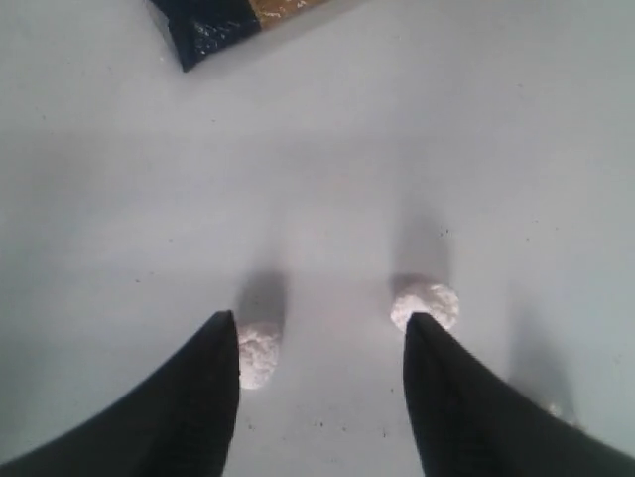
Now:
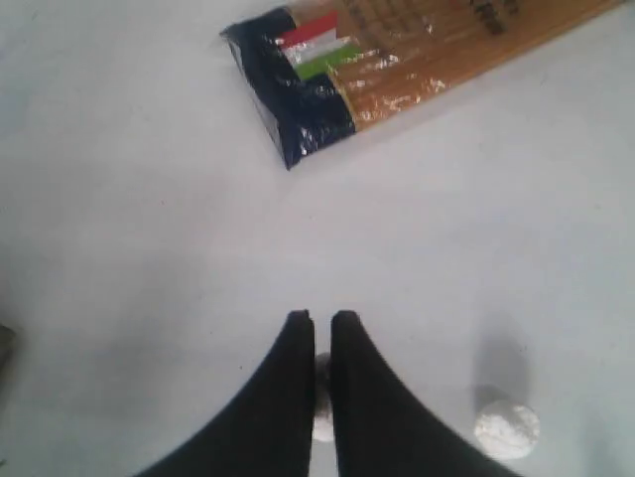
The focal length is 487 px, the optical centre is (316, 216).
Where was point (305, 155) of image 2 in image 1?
[203, 55]
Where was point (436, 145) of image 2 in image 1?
[349, 37]
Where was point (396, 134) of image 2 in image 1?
[306, 29]
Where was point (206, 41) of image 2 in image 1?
out of view
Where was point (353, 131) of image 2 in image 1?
[259, 28]
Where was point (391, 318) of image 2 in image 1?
[306, 217]
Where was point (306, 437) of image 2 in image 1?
on the gripper
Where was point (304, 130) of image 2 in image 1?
[199, 26]
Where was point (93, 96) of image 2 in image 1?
out of view
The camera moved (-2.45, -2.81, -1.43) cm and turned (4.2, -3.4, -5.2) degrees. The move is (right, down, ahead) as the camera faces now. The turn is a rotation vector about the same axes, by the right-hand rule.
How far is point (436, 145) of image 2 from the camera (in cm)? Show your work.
In image 1: (349, 37)
Lens distortion: small
Without the rotation = (349, 37) rotated by (-4.2, 3.4, 5.2) degrees = (391, 80)
Parallax in y = 80 - 145 = -65 px
Pixels from centre = 80 - 216 = -136 px
Depth = (focal length * move down - pixels from centre * move ahead) / parallax = (487 * (-2.81) - (-136) * (-1.43)) / (-65) = (-1368.47 - 194.48) / (-65) = -1562.95 / (-65) = 24.0 cm
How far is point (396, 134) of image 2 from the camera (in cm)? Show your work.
In image 1: (306, 29)
Lens distortion: small
Without the rotation = (306, 29) rotated by (-4.2, 3.4, 5.2) degrees = (350, 70)
Parallax in y = 70 - 134 = -64 px
Pixels from centre = 70 - 216 = -146 px
Depth = (focal length * move down - pixels from centre * move ahead) / parallax = (487 * (-2.81) - (-146) * (-1.43)) / (-64) = (-1368.47 - 208.78) / (-64) = -1577.25 / (-64) = 24.6 cm
